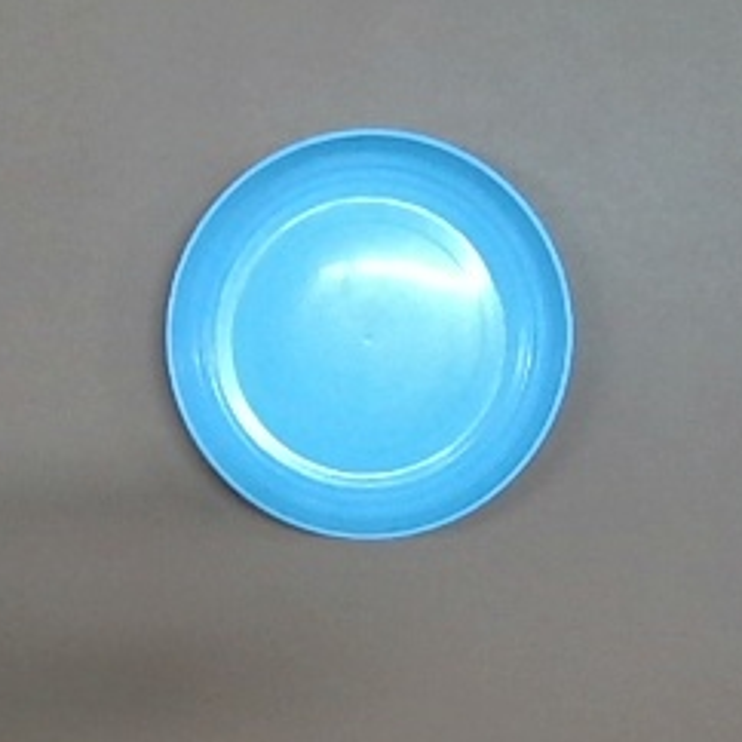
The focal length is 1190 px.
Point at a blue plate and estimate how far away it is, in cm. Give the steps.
Pixel: (372, 311)
Opposite edges: (369, 133), (369, 538)
Apparent size = 538 − 133 = 405 px
Real size ≈ 19.5 cm
Distance from the camera = focal length × real size / apparent size = 1190 × 19.5 / 405 = 57.3 cm
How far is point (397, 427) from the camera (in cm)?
59.9
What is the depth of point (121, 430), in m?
0.608
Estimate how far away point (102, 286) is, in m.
0.596
